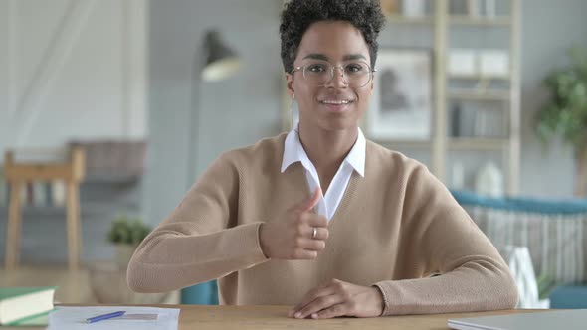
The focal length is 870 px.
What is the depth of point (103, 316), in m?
1.33
